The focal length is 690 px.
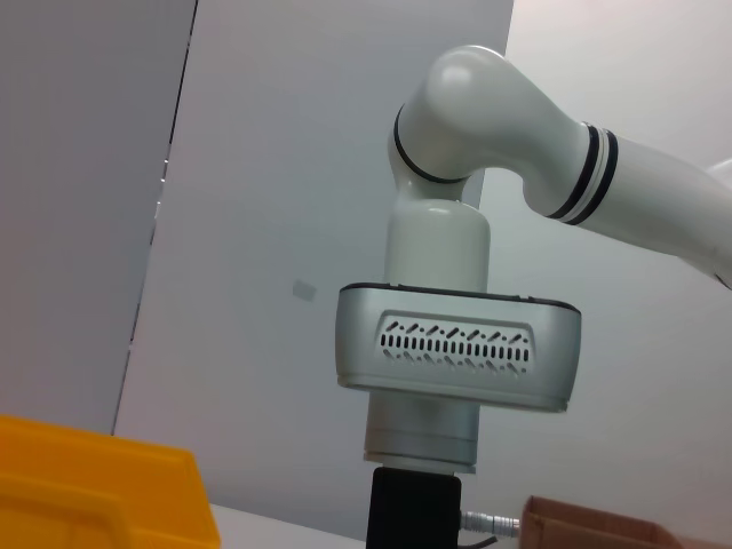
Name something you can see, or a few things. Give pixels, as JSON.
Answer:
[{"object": "yellow bin", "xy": [93, 492]}]

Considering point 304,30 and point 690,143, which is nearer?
point 304,30

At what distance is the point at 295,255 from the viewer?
0.874 metres

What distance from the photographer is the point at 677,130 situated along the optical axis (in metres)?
2.222

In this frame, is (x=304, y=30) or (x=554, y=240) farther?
(x=554, y=240)

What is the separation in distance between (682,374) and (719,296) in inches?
10.77

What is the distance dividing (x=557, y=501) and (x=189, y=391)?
169.6 centimetres

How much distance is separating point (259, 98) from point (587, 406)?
5.696 feet

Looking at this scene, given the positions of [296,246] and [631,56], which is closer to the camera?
[296,246]

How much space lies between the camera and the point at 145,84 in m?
0.810

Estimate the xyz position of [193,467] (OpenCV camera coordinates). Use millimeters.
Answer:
(-121, 139, 515)

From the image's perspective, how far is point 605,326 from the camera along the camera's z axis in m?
2.240

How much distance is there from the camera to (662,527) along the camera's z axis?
2.201 metres

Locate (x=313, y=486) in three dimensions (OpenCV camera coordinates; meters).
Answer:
(-0.054, 0.256, 0.857)

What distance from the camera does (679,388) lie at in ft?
7.302

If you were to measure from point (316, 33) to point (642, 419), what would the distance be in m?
1.819

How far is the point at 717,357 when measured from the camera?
2.217m

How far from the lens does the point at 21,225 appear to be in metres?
0.639
